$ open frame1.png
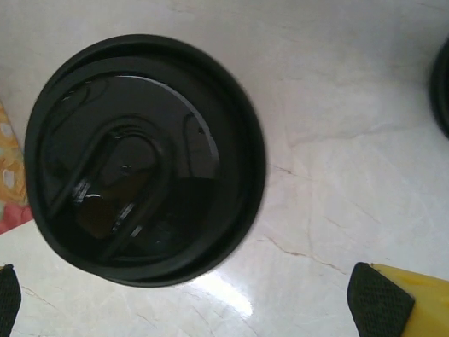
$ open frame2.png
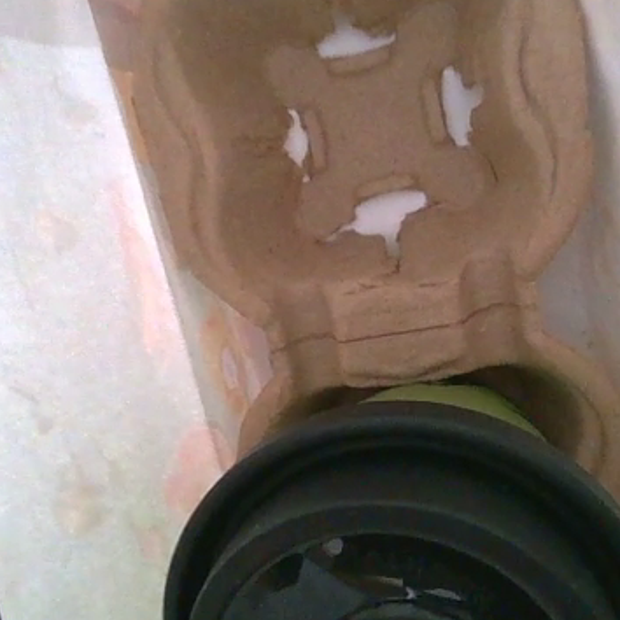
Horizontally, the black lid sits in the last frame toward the right.
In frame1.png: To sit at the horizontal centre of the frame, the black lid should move right.
